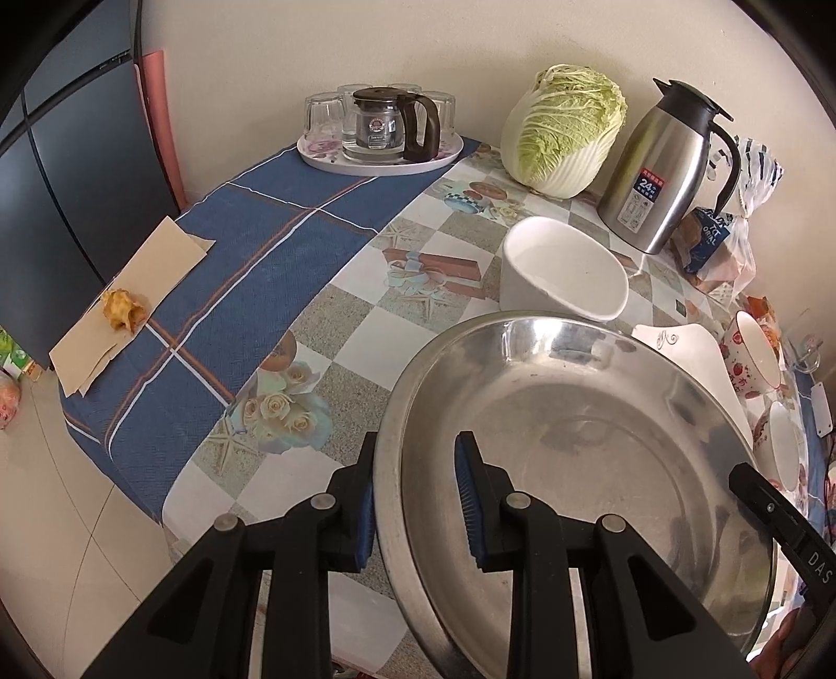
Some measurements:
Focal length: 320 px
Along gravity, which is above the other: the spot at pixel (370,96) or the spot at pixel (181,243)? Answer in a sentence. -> It's the spot at pixel (370,96).
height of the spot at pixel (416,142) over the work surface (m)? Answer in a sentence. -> It's 0.042 meters up.
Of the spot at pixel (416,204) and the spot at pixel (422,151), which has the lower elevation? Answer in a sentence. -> The spot at pixel (416,204) is lower.
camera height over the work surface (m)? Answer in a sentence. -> The camera is at 0.203 meters.
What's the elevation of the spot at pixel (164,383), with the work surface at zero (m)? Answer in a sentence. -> Its height is 0.000 meters.
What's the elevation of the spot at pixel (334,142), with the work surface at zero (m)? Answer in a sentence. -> It's 0.015 meters up.
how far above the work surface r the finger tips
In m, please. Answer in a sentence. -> I'd estimate 0.074 meters.
